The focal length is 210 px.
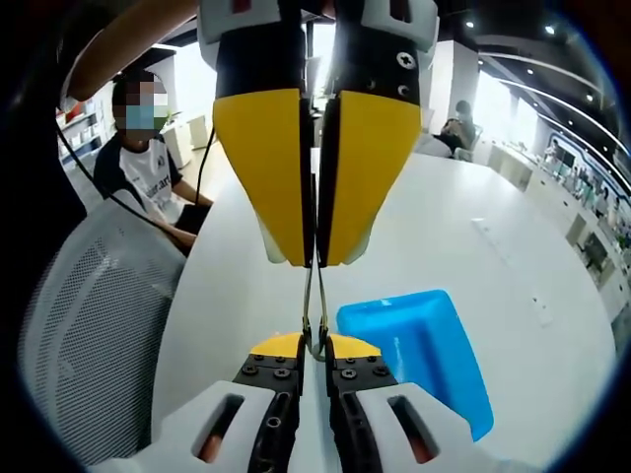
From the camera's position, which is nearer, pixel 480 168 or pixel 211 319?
pixel 211 319

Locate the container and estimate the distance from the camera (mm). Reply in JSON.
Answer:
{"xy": [429, 349], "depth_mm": 184}

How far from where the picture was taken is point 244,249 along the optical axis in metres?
0.30

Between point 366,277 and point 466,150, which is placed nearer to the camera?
point 366,277

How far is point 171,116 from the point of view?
8.520 feet

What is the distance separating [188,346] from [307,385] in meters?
0.14

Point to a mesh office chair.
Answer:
(94, 315)

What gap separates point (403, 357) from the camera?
0.600 feet

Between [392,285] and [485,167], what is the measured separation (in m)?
1.00

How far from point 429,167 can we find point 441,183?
0.453ft

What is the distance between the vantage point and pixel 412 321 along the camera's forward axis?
209 millimetres

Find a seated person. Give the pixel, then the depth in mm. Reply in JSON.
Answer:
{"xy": [152, 177], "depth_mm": 570}

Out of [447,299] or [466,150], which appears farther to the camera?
[466,150]

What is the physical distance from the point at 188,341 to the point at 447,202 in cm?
56.6

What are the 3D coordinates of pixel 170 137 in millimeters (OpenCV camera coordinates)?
(-2110, -1484, 2149)

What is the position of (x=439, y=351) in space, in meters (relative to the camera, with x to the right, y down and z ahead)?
(0.132, 0.120, 0.175)

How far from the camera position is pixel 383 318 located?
0.19 m

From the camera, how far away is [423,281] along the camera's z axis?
262mm

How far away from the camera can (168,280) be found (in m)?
0.25

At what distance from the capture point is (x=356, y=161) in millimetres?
44
